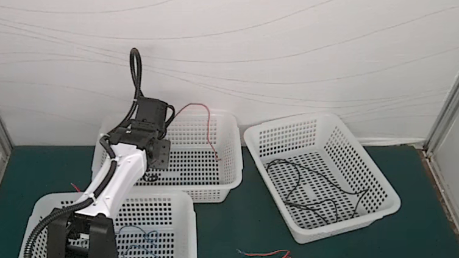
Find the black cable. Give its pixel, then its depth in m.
(312, 189), 1.143 m
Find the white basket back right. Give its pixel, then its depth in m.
(288, 154), 1.220 m
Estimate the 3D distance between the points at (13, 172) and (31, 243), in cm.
70.2
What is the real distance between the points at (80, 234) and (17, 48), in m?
0.575
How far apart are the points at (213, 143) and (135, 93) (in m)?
0.404
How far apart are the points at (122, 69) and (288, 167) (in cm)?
49.5
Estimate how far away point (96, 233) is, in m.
0.629
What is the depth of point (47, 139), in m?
1.254
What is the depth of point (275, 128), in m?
1.169
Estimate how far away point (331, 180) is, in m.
1.165
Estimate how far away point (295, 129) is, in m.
1.186
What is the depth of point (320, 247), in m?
1.031
